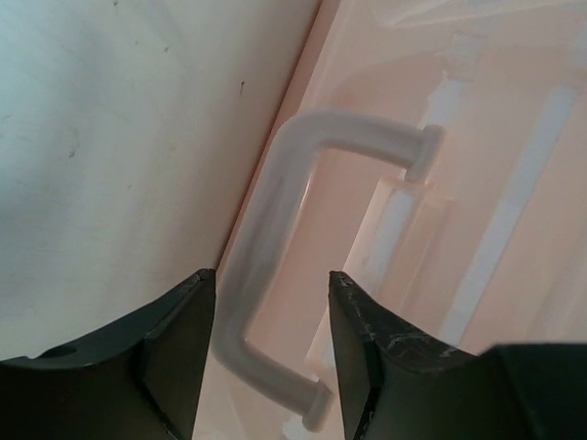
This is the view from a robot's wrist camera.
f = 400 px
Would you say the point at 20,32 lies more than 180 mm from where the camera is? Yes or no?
no
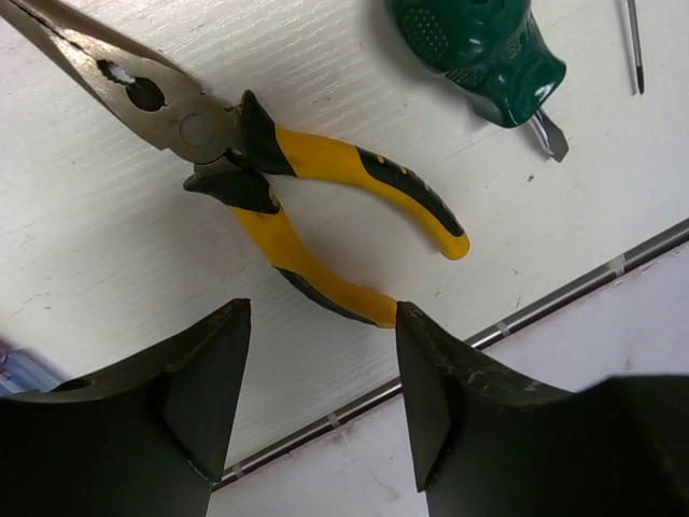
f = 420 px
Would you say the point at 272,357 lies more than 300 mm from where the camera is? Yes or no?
no
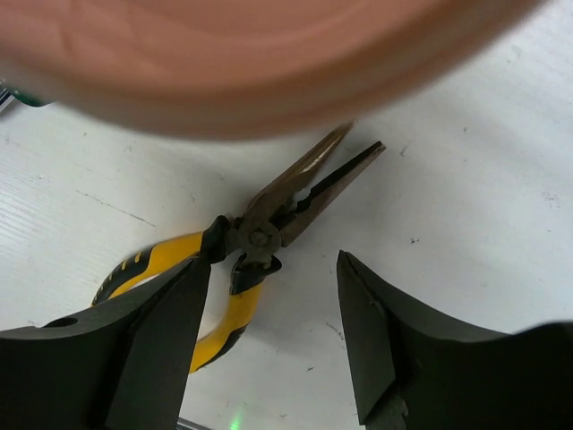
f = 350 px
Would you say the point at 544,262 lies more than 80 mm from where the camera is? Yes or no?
yes
